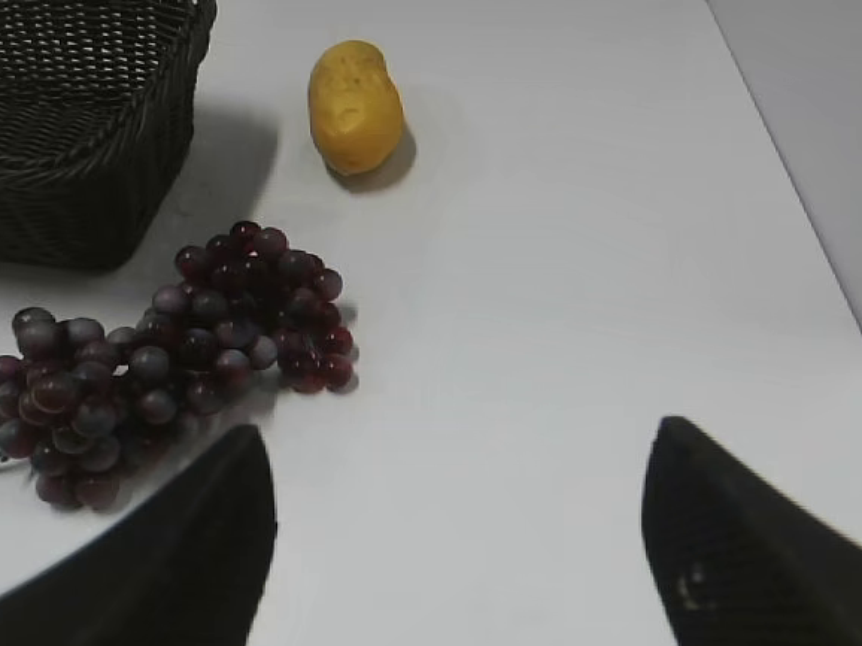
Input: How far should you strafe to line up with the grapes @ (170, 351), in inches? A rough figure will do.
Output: left: 5 inches
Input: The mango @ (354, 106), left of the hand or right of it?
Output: left
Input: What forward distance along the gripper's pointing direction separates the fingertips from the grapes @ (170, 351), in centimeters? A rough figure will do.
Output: 18 centimeters
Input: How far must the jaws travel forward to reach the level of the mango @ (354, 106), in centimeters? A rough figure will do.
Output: 36 centimeters
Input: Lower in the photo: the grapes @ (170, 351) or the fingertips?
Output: the fingertips
